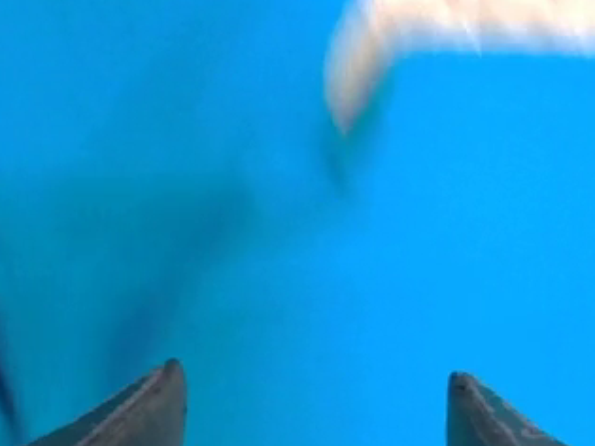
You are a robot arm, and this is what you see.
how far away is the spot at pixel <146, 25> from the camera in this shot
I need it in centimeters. 27.9
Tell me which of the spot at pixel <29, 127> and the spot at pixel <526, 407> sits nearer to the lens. spot at pixel <29, 127>
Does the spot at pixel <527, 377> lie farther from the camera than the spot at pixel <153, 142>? Yes
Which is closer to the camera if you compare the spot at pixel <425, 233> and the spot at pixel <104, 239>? spot at pixel <104, 239>
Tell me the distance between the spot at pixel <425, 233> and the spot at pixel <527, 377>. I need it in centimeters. 11.3
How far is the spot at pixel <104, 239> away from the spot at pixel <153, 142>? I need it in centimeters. 4.0
